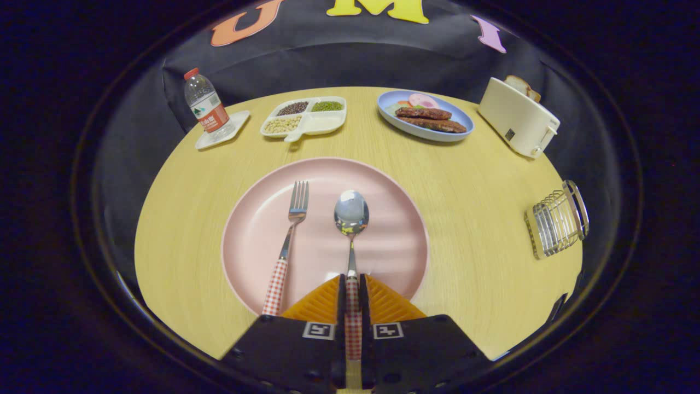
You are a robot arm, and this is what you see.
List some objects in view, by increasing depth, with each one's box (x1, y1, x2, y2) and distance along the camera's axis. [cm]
1. pink plate: [221, 158, 429, 315], 17.1 cm
2. silver fork: [262, 181, 309, 316], 20.1 cm
3. grilled meat: [397, 116, 466, 134], 25.2 cm
4. grilled meat: [395, 107, 452, 120], 26.4 cm
5. white divided tray: [260, 96, 347, 142], 28.4 cm
6. blue oval plate: [377, 90, 474, 142], 33.8 cm

